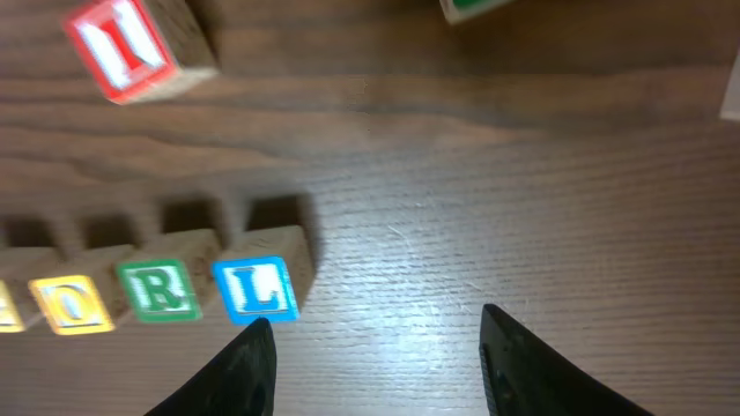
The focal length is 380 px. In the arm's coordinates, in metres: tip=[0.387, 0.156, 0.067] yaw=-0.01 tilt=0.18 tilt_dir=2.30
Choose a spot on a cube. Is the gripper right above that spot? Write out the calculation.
Cube: pixel (137, 38)
Spot straight below the gripper: (388, 233)
Error right in the picture ≈ -0.082 m
Error up in the picture ≈ 0.078 m
Picture right, in the arm's axes = (cos(yaw), sin(yaw)) = (cos(-0.01), sin(-0.01)) = (1.000, -0.010)
Picture up, in the arm's axes = (-sin(yaw), cos(yaw)) = (0.010, 1.000)
Move = error right · picture right + error up · picture up = -0.082 · (1.000, -0.010) + 0.078 · (0.010, 1.000) = (-0.081, 0.079) m
New position = tip + move = (0.387, 0.156) + (-0.081, 0.079) = (0.306, 0.235) m
Distance to move = √((-0.081)² + 0.079²) = 0.113 m
Lined up (within 0.02 m)? 0.113 ≥ 0.02, so no
